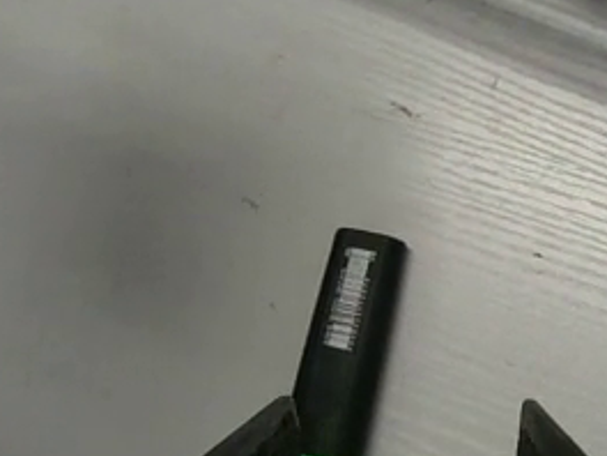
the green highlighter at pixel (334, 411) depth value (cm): 28
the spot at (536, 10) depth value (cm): 29
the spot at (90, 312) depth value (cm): 34
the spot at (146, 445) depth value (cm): 32
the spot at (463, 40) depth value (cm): 30
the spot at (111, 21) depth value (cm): 35
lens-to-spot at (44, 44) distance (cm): 36
